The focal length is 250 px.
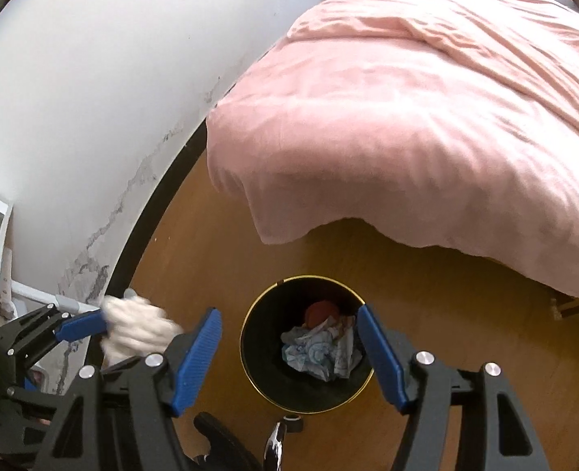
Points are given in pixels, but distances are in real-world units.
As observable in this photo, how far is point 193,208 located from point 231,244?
0.28 m

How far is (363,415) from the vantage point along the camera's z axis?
0.50 m

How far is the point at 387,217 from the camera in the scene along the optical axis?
0.35 m

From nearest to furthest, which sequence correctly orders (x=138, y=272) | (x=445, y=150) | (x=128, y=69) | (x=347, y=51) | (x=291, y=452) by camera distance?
(x=445, y=150)
(x=347, y=51)
(x=291, y=452)
(x=128, y=69)
(x=138, y=272)

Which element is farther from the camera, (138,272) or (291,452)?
(138,272)

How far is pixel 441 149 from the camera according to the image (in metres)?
0.24

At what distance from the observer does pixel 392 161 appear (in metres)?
0.27

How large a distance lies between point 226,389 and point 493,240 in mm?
772

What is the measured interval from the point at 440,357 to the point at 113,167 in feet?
4.12

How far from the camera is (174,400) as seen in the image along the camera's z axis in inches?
2.34

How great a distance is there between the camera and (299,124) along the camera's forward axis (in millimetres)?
324

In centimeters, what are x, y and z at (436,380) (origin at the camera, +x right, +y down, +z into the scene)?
(4.9, 4.7, 6.1)

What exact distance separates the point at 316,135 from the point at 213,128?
22.8 cm

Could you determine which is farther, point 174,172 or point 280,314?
point 174,172

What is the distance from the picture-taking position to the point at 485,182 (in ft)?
0.72

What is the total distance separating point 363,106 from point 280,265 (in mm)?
538

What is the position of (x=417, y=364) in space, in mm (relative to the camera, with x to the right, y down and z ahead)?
(45, 44, 70)

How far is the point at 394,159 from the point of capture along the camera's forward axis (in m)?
0.27

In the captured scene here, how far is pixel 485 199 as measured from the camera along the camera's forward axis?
0.767ft

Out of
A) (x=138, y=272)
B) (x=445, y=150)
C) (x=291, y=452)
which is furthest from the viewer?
(x=138, y=272)

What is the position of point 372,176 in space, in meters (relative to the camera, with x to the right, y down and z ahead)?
(0.101, -0.072, 0.286)

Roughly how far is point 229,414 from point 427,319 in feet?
2.10

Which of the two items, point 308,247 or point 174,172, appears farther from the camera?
point 174,172
